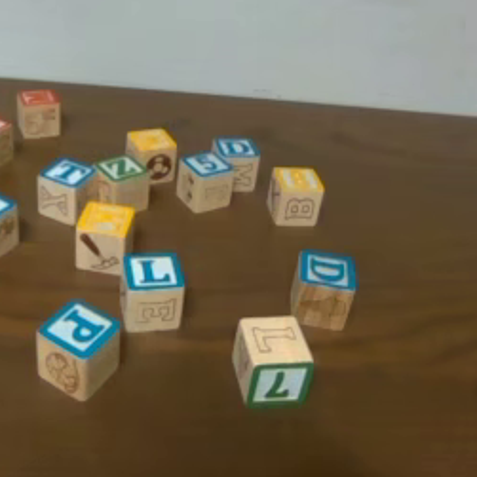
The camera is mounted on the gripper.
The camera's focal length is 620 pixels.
To tow the block at <82, 331> toward the nearer side edge of the picture, do you pull it right?
No
In standard image coordinates, is the x value of the block at <82, 331> less than half the image width?
Yes
